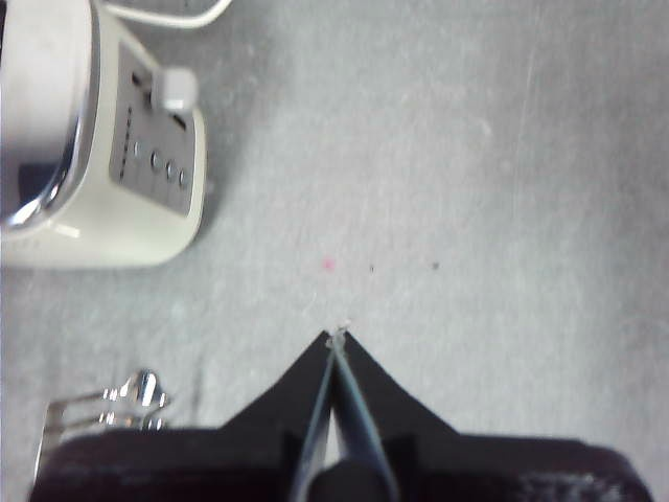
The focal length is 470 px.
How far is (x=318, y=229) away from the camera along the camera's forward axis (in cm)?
40.1

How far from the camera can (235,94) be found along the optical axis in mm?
421

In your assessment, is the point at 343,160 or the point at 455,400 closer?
the point at 455,400

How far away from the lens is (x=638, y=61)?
39.5 centimetres

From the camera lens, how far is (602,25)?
1.315ft

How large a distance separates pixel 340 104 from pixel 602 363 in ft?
0.988

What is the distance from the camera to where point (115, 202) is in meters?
0.273

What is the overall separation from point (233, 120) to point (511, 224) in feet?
0.837

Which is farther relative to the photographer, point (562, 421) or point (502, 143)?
point (502, 143)

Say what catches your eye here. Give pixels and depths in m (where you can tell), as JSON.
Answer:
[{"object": "pale lever", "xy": [175, 91], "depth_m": 0.282}, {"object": "white cord", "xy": [181, 21]}]

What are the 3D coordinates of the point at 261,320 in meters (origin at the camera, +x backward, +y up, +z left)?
(-0.395, -0.060, 0.068)

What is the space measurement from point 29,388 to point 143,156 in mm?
252

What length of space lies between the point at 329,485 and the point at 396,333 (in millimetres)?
318

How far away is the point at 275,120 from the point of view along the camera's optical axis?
16.35 inches

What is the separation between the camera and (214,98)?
1.385 ft

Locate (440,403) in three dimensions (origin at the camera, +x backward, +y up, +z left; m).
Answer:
(-0.376, -0.122, -0.078)

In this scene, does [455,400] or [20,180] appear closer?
[20,180]

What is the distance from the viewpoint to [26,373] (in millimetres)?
404
